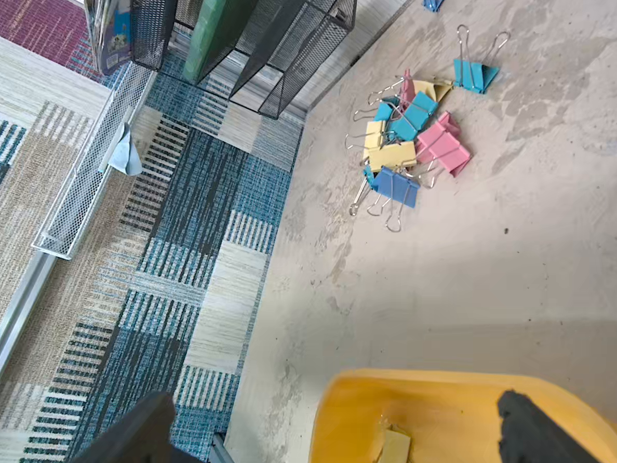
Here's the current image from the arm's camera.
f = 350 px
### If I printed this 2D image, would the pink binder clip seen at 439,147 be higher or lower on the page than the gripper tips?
higher

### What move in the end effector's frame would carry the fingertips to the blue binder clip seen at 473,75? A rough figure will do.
right: 14 cm, up: 5 cm and forward: 31 cm

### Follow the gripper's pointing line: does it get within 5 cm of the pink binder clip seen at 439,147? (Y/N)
N

